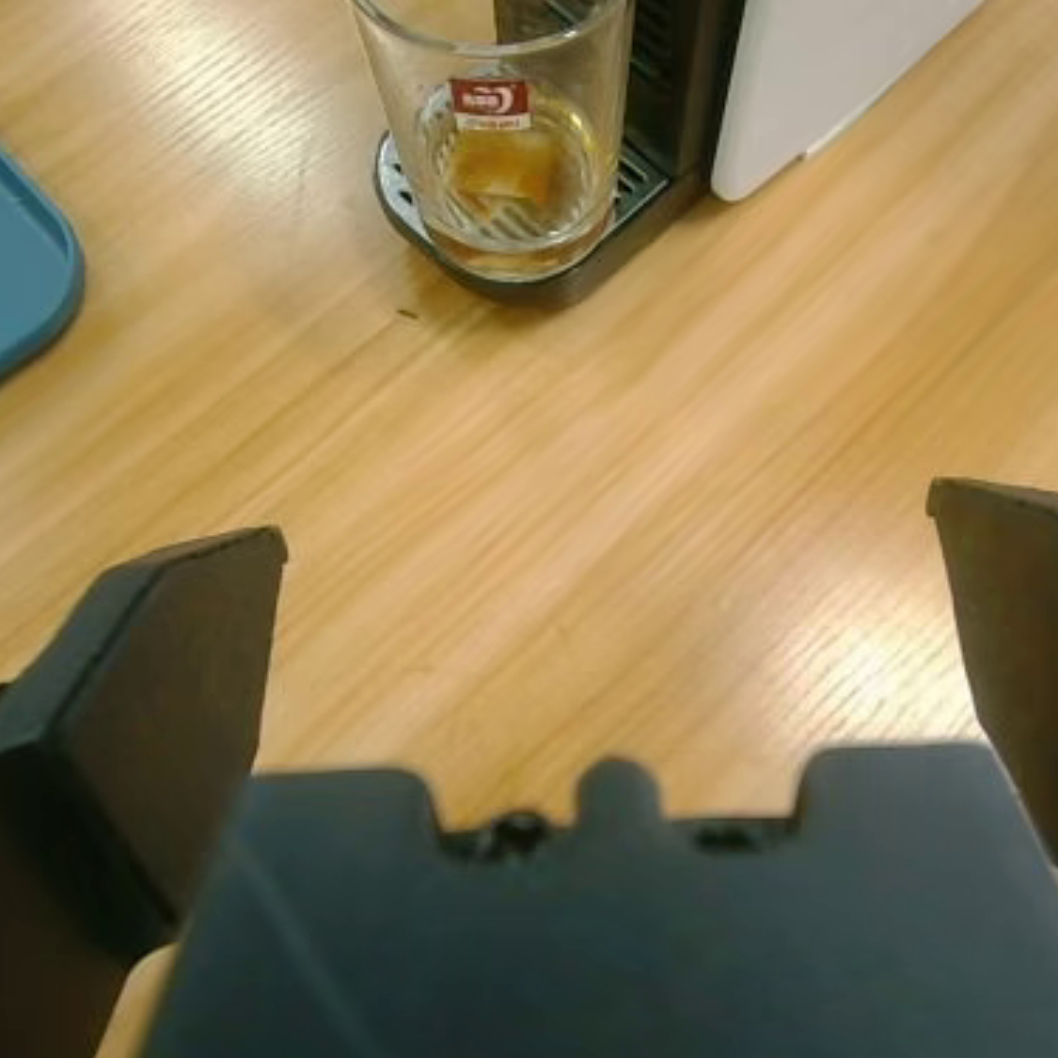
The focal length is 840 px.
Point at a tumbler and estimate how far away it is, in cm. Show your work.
Pixel: (495, 71)
Endpoints: (373, 71), (627, 71)
Size in the image = 627 - 373 = 254 px
Actual size: about 6.5 cm
Distance = focal length * actual size / size in the image = 840 * 6.5 / 254 = 21.5 cm
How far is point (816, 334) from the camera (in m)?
0.297
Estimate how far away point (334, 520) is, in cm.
27.0
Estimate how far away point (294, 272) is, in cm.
29.6
